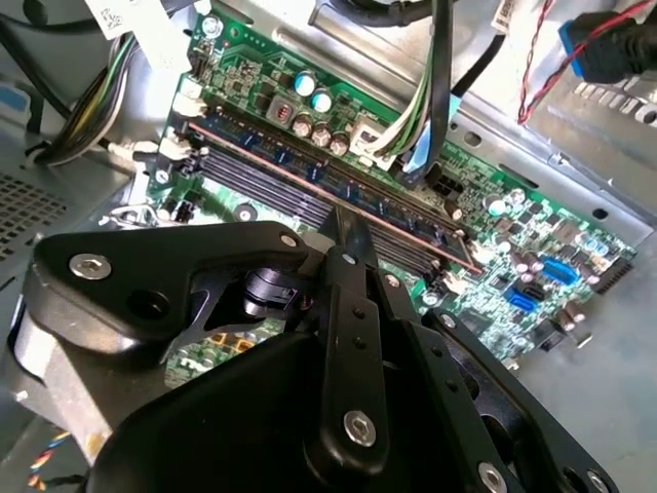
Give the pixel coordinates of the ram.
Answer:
(262, 163)

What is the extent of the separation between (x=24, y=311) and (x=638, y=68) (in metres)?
0.171

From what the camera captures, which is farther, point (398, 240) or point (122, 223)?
point (398, 240)

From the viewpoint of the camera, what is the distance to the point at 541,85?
184 mm

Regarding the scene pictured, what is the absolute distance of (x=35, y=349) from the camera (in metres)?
0.068

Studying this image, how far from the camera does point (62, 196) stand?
174mm

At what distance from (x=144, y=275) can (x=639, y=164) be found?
0.142 metres

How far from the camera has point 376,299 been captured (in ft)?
0.376

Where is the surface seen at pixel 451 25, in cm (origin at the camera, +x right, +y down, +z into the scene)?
(3.4, -6.0, 11.0)

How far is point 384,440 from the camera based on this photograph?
63mm

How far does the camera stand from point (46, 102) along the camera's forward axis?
0.190m

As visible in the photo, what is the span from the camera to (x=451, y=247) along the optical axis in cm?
18.3

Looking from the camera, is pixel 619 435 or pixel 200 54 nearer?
pixel 200 54

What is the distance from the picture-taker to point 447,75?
0.118m

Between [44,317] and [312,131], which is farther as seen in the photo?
[312,131]

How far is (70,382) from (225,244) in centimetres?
4.2

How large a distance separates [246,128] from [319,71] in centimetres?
3.9

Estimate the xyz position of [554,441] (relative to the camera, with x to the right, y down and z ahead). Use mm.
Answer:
(48, 42, 85)
